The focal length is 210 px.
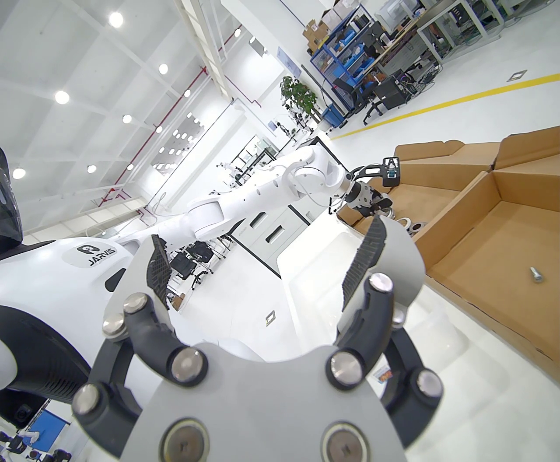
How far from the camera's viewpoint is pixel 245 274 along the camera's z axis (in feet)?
11.364

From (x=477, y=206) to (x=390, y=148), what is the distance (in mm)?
2495

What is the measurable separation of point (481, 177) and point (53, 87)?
4560 mm

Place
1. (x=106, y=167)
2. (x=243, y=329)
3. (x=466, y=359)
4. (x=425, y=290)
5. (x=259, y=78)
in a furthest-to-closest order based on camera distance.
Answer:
(x=259, y=78)
(x=106, y=167)
(x=243, y=329)
(x=425, y=290)
(x=466, y=359)

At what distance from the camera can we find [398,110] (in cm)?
303.9

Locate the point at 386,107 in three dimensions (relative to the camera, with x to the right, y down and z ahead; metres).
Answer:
(1.947, -1.961, 3.364)

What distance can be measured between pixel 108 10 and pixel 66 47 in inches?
29.83

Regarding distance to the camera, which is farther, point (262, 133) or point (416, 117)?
point (262, 133)

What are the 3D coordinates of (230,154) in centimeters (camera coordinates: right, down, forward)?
(-110.5, -196.5, 585.1)

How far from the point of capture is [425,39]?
2782 millimetres

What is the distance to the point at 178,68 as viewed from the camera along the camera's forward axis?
4560mm

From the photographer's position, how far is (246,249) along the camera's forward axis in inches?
47.88

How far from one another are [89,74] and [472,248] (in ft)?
15.663

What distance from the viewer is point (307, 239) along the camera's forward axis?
865mm

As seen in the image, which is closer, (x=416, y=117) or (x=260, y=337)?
(x=260, y=337)

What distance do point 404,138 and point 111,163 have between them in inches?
236.43

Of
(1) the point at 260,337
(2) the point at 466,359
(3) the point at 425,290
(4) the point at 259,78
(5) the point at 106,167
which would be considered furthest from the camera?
(4) the point at 259,78

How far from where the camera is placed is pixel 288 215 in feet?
3.831

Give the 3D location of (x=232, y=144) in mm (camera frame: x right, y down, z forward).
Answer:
(-1046, -2227, 5789)

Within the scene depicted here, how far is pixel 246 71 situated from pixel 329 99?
8.878 feet

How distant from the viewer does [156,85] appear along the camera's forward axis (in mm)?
4406

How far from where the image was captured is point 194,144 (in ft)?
18.810

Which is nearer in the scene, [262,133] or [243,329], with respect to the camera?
[243,329]
